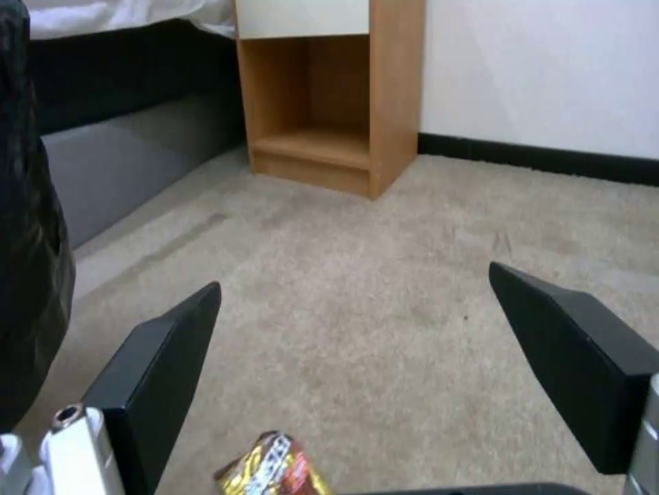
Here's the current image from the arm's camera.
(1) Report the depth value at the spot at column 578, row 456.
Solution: ~0.332 m
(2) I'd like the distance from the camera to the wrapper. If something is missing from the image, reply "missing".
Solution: ~0.324 m
